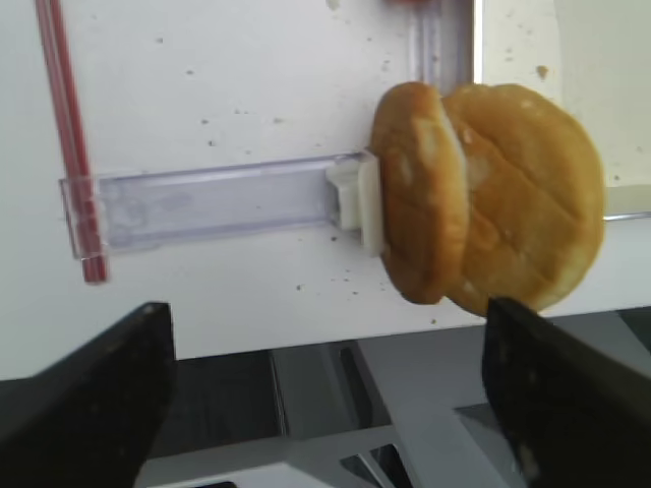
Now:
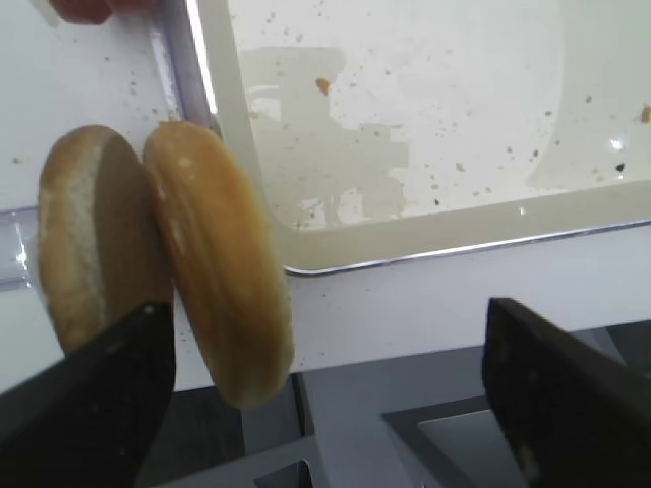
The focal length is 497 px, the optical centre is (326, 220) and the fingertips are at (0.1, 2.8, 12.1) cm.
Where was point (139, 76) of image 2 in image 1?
[393, 56]
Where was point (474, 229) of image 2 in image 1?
out of view
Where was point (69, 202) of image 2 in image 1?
[446, 129]
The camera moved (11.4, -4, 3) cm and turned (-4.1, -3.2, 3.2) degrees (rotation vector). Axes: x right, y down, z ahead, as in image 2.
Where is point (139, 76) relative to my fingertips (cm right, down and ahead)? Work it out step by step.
Match in image 1: (393, 56)
Lens distortion: small
Corrected for the turn = (393, 56) rotated by (4.1, 3.2, -3.2) degrees = (413, 9)
Parallax in x = 413 − 139 = 274 px
Pixels from centre = 413 − 326 = 87 px
Depth = (focal length × move right − pixels from centre × move ahead) ÷ parallax = (497 × 11.4 − 87 × 3) ÷ 274 = (5665.8 − 261) ÷ 274 = 5404.8 ÷ 274 = 19.7 cm
Right of the camera = (x − centre x) × depth ÷ focal length = (139 − 326) × 19.7 ÷ 497 = -7.4 cm
Down from the camera = (y − centre y) × depth ÷ focal length = (76 − 220) × 19.7 ÷ 497 = -5.7 cm
From the fingertips = (right, down, depth) − fingertips = (-7.4, -5.7, 19.7) − (0.1, 2.8, 12.1) = (-7.5, -8.5, 7.6) cm
Between the fingers? no
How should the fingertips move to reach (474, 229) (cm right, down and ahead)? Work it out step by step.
Match in image 1: out of view, so can't triangulate
Estimated depth ≈ 20.8 cm
Right of the camera = (x − centre x) × depth ÷ focal length = (474 − 326) × 20.8 ÷ 497 = 6.2 cm
Down from the camera = (y − centre y) × depth ÷ focal length = (229 − 220) × 20.8 ÷ 497 = 0.4 cm
From the fingertips = (right, down, depth) − fingertips = (6.2, 0.4, 20.8) − (0.1, 2.8, 12.1) = (6.1, -2.4, 8.7) cm
Between the fingers? no
